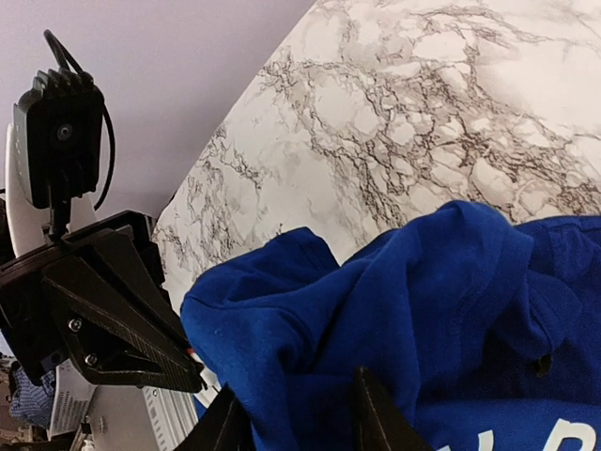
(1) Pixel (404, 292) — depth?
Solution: It's roughly 11.5 centimeters from the lens.
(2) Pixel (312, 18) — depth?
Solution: It's roughly 40.8 centimeters from the lens.
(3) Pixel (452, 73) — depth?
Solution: It's roughly 23.5 centimeters from the lens.
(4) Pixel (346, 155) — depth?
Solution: It's roughly 29.0 centimeters from the lens.
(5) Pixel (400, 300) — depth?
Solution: It's roughly 11.2 centimeters from the lens.
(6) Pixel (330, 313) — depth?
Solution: It's roughly 10.9 centimeters from the lens.
